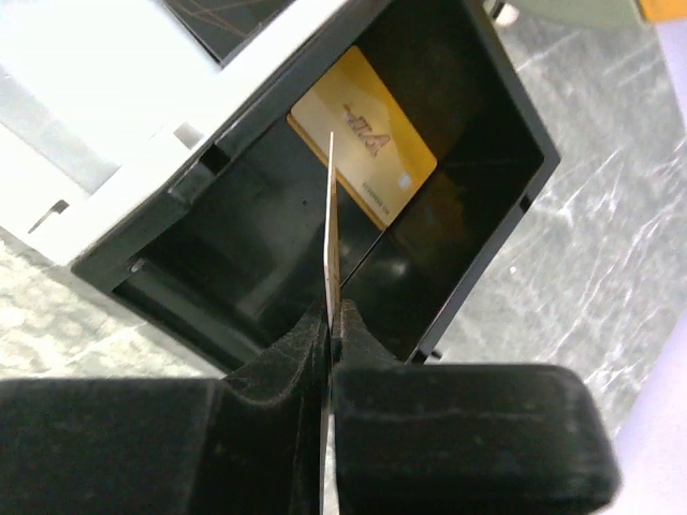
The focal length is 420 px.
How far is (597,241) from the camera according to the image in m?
0.376

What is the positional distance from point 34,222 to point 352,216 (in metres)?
0.146

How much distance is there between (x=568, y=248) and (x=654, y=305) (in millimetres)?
180

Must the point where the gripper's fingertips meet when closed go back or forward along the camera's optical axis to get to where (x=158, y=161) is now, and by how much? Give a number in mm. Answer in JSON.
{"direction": "back", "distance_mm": 33}

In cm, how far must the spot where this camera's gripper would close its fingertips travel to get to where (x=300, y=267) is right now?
8.2

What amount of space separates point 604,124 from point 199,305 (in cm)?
36.3

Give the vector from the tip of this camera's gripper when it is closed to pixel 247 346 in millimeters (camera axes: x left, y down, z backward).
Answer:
(42, 23, -34)

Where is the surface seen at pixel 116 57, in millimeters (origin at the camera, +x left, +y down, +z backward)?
(97, -81, -172)

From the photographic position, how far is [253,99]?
12.8 cm

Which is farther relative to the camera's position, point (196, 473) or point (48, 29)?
point (48, 29)

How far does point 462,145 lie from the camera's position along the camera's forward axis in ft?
0.754

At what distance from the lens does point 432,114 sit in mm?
224

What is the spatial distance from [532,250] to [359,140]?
0.181 metres

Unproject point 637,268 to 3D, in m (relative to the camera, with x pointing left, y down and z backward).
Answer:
(-0.286, 0.014, -0.419)

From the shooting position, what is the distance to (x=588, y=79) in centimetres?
34.0

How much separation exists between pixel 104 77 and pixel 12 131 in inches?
1.57

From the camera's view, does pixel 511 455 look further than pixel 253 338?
No

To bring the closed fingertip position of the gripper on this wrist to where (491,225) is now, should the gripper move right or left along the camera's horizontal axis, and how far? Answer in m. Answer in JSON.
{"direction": "right", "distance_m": 0.067}

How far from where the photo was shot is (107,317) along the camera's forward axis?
184mm

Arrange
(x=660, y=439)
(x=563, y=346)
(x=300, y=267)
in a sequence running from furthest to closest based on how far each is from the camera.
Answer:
(x=660, y=439)
(x=563, y=346)
(x=300, y=267)

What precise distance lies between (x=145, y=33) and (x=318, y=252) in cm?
12.7

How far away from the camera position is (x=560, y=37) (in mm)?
316

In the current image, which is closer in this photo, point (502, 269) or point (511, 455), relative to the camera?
point (511, 455)

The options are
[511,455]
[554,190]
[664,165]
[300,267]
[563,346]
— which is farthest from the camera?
[664,165]

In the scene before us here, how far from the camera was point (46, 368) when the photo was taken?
6.86 inches

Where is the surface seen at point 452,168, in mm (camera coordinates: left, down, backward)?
(-59, -50, -246)

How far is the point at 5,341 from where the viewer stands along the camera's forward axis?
0.166 m
